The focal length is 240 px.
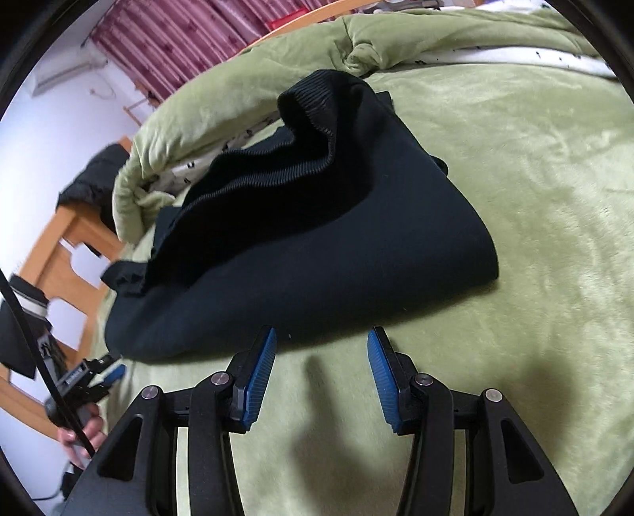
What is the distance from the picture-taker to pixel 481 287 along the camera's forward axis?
11.2cm

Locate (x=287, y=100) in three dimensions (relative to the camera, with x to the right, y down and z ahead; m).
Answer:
(-0.018, -0.090, 0.106)

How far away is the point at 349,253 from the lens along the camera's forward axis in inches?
5.03

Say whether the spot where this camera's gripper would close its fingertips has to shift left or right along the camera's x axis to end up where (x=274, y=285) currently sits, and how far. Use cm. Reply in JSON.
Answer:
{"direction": "left", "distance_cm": 3.0}

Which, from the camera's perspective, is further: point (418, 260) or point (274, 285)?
point (274, 285)

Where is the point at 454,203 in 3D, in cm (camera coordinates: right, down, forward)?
(6.7, -3.4, 10.7)

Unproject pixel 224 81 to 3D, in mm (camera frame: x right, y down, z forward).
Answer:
(-230, -445, 412)

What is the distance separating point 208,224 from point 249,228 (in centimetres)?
3.4

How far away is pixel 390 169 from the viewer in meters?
0.14

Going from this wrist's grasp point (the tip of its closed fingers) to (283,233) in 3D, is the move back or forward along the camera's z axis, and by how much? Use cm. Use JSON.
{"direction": "forward", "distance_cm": 3.8}

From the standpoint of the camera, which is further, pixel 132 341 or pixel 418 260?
pixel 132 341

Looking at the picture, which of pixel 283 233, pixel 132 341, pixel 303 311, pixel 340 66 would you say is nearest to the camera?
pixel 303 311

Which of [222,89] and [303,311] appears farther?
[222,89]

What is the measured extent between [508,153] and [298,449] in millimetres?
262

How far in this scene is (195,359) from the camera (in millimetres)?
198

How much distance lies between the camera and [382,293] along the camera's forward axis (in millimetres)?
119

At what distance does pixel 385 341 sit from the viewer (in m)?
0.10

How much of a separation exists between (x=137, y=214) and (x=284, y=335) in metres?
0.79

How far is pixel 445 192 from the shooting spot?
0.369 feet

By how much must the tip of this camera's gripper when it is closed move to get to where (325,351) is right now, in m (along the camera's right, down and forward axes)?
(0.001, 0.012, 0.012)

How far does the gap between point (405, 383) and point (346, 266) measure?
6.7 centimetres

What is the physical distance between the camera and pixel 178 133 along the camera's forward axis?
462mm

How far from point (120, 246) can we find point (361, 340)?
1.05m

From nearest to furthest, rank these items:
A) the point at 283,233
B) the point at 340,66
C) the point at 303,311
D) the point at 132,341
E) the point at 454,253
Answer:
the point at 454,253 < the point at 303,311 < the point at 283,233 < the point at 132,341 < the point at 340,66

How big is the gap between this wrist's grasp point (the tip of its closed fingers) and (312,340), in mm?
23

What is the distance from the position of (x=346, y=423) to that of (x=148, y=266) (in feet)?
0.80

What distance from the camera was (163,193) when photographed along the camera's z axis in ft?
2.06
